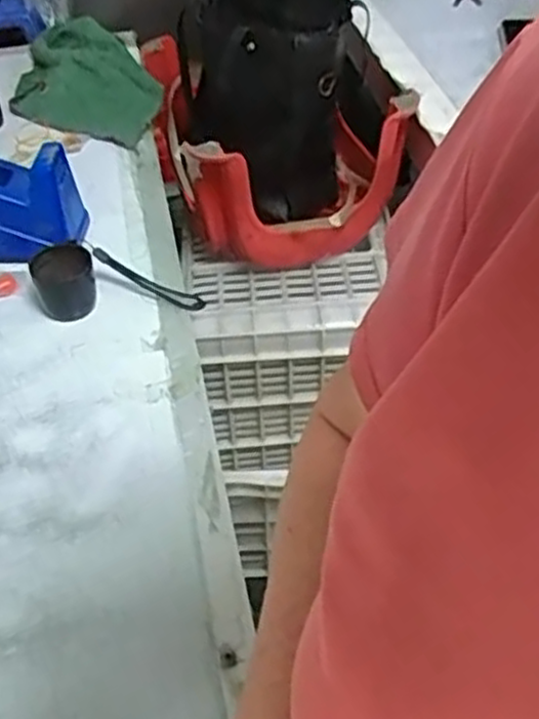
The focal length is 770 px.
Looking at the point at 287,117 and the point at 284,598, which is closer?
the point at 284,598

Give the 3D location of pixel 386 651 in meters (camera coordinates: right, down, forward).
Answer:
(0.035, 0.088, 0.237)

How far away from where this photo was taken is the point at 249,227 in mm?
868

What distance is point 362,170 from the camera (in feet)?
3.384

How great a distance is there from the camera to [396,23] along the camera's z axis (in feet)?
3.333

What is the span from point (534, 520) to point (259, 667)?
7.32 inches

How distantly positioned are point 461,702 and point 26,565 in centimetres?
35.3

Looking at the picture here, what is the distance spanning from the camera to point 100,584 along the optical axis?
1.606 ft

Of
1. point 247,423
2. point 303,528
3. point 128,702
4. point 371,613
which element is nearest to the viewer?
point 371,613

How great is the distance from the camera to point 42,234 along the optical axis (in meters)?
0.700

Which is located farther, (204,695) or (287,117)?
(287,117)

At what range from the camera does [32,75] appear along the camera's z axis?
97.6 centimetres

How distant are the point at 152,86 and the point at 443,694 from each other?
87.1 centimetres

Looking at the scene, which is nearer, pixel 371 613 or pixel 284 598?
pixel 371 613

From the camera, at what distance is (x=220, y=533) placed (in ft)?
1.688

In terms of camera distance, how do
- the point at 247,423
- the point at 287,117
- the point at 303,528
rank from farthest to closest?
the point at 247,423, the point at 287,117, the point at 303,528

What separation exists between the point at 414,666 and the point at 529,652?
37 millimetres

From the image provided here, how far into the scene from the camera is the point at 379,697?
23.6cm

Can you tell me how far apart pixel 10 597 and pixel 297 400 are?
529 mm

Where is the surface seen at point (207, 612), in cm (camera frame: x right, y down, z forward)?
(-3.9, 15.6, 47.4)

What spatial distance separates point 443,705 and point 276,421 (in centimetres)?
76.5

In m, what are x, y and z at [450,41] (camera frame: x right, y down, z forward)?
(0.233, -0.413, 1.027)

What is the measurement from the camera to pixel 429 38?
1016 mm
